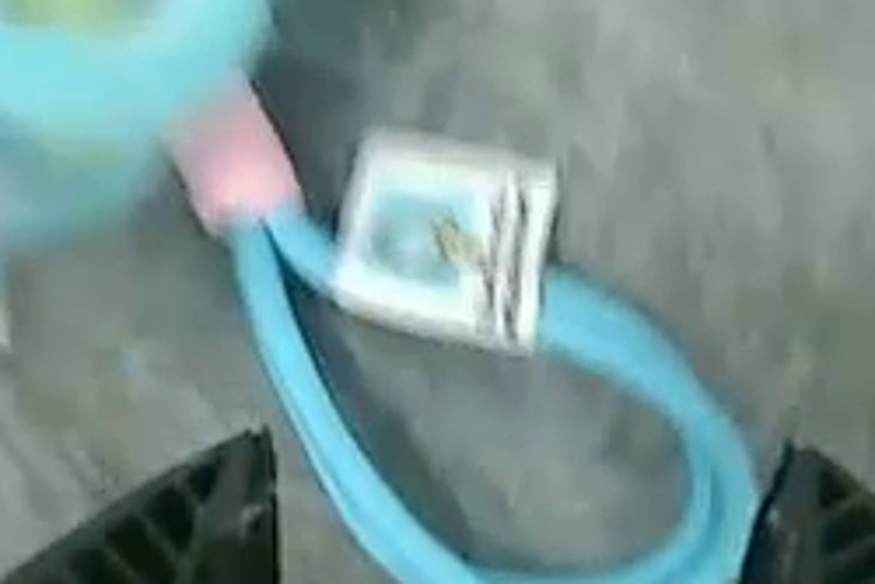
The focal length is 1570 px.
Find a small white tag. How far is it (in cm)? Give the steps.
Pixel: (446, 243)
Opposite edges: (339, 219), (545, 259)
Size in the image = √((545 - 339)² + (259 - 219)²) = 210 px
Real size ≈ 3.1 cm
Depth = focal length · real size / size in the image = 1570 · 3.1 / 210 = 23.2 cm
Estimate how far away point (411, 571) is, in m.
0.226
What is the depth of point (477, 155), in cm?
23.5
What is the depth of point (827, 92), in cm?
24.1
